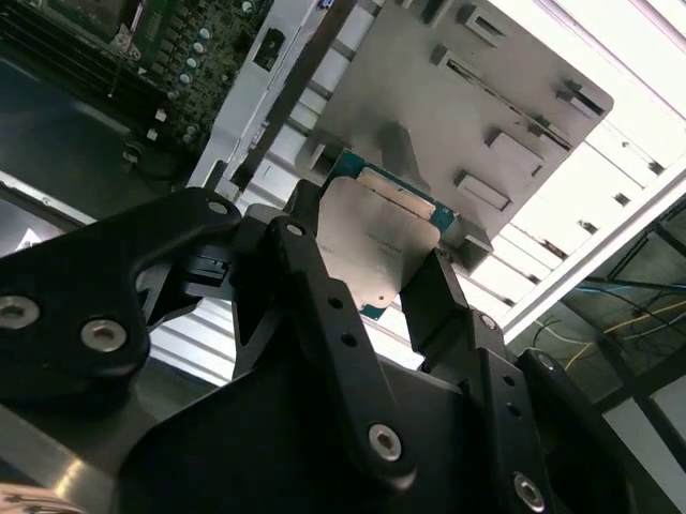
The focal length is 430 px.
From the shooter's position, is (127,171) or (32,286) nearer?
(32,286)

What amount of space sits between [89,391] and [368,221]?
0.330ft

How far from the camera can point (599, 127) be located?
38.9cm

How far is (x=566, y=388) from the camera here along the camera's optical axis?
0.348 feet

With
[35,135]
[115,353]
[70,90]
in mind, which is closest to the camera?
[115,353]

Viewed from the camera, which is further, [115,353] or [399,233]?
[399,233]

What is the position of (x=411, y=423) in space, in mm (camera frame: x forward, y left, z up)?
(78, -13, -31)

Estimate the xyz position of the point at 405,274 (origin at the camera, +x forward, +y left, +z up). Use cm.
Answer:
(15.4, -2.3, -0.7)

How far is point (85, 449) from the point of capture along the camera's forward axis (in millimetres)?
55

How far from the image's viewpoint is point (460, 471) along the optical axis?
7.3 centimetres

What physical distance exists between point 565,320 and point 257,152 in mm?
1453

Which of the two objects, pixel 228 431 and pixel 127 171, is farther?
pixel 127 171

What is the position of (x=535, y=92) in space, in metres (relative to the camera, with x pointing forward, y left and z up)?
(0.369, -0.170, 0.142)

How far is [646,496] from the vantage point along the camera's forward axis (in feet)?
0.274

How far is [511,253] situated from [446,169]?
129 millimetres

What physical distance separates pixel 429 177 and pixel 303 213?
30.3 cm

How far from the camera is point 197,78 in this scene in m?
0.363

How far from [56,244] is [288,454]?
54mm

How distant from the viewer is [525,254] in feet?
1.518

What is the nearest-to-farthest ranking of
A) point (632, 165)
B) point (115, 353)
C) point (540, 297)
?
point (115, 353) → point (632, 165) → point (540, 297)

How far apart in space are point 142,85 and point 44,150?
0.104 m

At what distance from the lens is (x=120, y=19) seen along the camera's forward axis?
0.340 meters

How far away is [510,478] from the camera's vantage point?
6.9 centimetres
